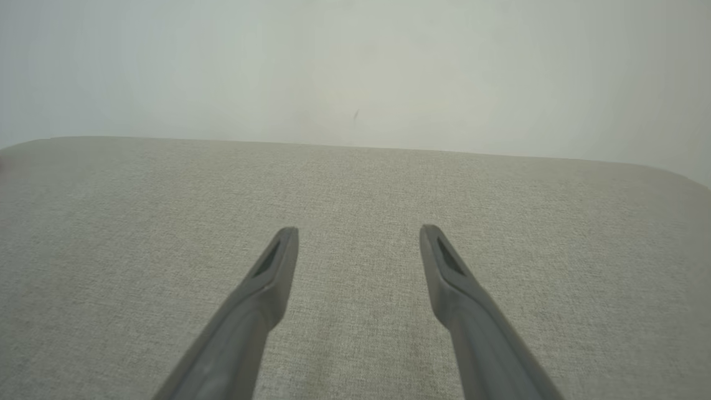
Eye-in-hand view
> Do you think the spot at 484,29 or the spot at 124,27 is closer to the camera?
1) the spot at 484,29
2) the spot at 124,27
1)
> Do you think the spot at 561,79 or the spot at 126,178 is closer to the camera?
1) the spot at 561,79
2) the spot at 126,178
2)
> Do you think the spot at 679,395 or the spot at 693,308 is closer to the camera?
1) the spot at 693,308
2) the spot at 679,395
2)
> Tell me the distance between the camera and the spot at 700,19.
1) 20.3 centimetres
2) 90.1 centimetres
3) 189.6 centimetres
4) 42.8 centimetres
4)
> Give me the direct distance from the spot at 126,178 to the spot at 484,29.
1) 53.3 centimetres
2) 112.6 centimetres
1)
